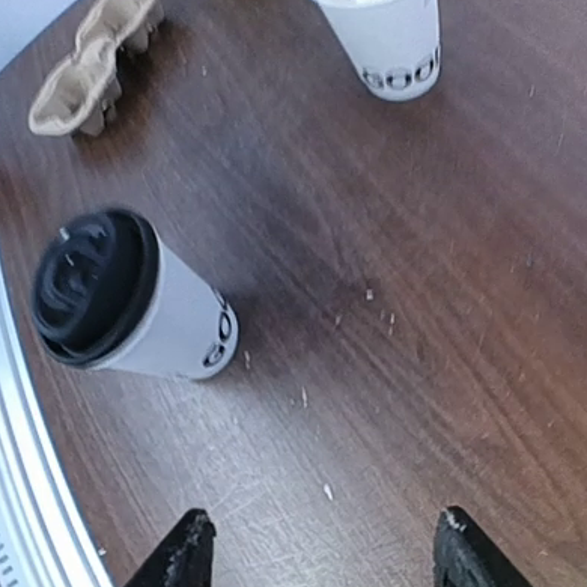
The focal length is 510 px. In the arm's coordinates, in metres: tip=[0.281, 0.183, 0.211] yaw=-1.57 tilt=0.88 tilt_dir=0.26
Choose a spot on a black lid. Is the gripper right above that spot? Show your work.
Black lid: at (95, 277)
Where the gripper would land: (430, 497)
Offset right in the image ~ -0.132 m
Offset up in the image ~ 0.102 m
Image right, in the arm's axes = (cos(yaw), sin(yaw)) = (cos(-1.57), sin(-1.57)) = (0.001, -1.000)
Image up, in the arm's axes = (-sin(yaw), cos(yaw)) = (1.000, 0.001)
Move = offset right * image right + offset up * image up = -0.132 * (0.001, -1.000) + 0.102 * (1.000, 0.001) = (0.102, 0.132) m
New position = tip + move = (0.281, 0.183) + (0.102, 0.132) = (0.383, 0.315) m
Distance to move = sqrt(0.102**2 + 0.132**2) = 0.167 m
Lined up (within 0.02 m)? 0.167 >= 0.02, so no
